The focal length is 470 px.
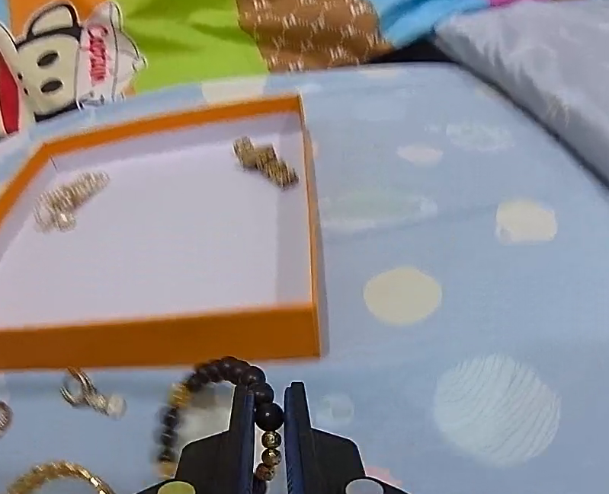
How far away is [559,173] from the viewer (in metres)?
0.269

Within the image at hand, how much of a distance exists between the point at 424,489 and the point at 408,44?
17.83 inches

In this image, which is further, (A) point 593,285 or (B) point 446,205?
(B) point 446,205

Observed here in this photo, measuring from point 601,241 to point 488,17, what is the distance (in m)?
0.329

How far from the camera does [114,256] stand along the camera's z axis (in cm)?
25.5

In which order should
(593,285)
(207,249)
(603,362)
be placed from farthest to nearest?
1. (207,249)
2. (593,285)
3. (603,362)

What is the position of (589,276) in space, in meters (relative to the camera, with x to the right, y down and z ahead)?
(0.140, 0.012, 0.202)

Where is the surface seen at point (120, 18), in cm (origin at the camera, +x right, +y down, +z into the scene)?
(-21.2, -27.7, 48.6)

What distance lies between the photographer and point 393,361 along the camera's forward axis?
18.1 centimetres

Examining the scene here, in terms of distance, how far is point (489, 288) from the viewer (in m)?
0.204

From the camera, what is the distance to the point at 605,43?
37.1 centimetres

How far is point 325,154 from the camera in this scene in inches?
12.27

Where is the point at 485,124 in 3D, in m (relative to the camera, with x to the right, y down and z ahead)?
(0.135, -0.093, 0.327)

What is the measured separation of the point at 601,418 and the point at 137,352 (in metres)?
0.188

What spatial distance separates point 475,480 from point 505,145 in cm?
23.5

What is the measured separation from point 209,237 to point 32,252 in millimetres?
123

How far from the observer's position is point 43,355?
0.600ft

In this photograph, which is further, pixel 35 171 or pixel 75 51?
pixel 75 51

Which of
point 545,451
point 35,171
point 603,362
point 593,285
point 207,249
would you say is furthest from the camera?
point 35,171

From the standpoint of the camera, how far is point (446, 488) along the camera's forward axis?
5.42 inches

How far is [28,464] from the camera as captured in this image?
157 mm

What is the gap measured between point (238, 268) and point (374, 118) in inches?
7.04

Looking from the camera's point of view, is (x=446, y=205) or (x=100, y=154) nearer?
(x=446, y=205)
